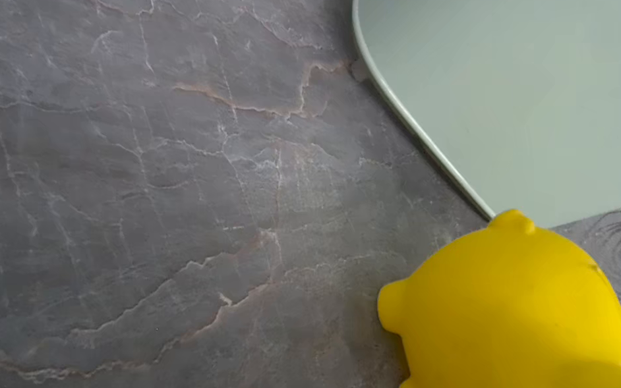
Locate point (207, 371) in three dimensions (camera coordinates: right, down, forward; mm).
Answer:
(-41, 65, 170)

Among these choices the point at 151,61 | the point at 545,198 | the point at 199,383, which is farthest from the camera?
the point at 545,198

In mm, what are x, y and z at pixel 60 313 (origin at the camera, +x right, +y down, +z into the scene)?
(-82, 37, 142)

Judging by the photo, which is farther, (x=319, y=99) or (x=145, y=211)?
(x=319, y=99)

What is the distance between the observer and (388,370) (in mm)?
239

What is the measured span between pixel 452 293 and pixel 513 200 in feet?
0.460

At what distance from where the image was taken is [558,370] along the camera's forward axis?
0.591 ft

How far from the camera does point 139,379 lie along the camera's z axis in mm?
152

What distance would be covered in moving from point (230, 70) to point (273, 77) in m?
0.029

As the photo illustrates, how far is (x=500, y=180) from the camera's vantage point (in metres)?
0.309

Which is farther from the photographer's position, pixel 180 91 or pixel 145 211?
pixel 180 91

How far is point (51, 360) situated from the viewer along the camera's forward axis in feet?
0.446

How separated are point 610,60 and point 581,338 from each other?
0.137 metres

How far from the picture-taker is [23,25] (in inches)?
6.40

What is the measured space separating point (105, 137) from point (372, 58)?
0.168 meters

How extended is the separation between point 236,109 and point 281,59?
2.04 inches

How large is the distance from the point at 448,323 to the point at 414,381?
41 mm

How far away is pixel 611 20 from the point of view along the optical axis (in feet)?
0.727

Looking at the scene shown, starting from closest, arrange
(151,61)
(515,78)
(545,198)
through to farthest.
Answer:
(151,61), (515,78), (545,198)

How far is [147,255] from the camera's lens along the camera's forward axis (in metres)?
0.167

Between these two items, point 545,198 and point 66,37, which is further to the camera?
point 545,198

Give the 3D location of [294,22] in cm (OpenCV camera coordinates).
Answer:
(-1.1, -9.8, 27.4)

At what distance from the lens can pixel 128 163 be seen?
0.174 m
